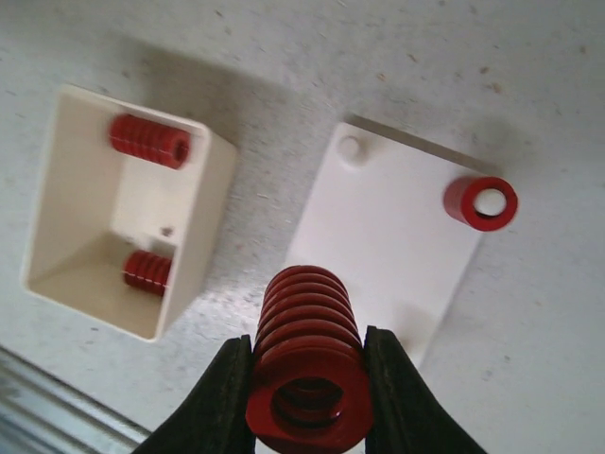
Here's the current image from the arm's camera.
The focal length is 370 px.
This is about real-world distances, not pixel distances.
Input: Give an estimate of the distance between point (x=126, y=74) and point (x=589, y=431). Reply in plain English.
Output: Going straight from point (x=126, y=74) to point (x=589, y=431) covers 44.3 centimetres.
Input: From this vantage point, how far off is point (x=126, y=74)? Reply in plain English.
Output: Point (x=126, y=74) appears at a camera distance of 29.2 centimetres.
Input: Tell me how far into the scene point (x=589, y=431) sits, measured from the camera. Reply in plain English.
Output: Point (x=589, y=431) appears at a camera distance of 26.5 centimetres.
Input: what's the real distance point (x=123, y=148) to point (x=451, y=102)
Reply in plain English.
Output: The distance separating point (x=123, y=148) and point (x=451, y=102) is roughly 24.1 centimetres.
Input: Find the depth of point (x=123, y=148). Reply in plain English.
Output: Point (x=123, y=148) sits 27.3 centimetres from the camera.
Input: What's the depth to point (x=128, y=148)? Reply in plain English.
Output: Point (x=128, y=148) sits 27.0 centimetres from the camera.
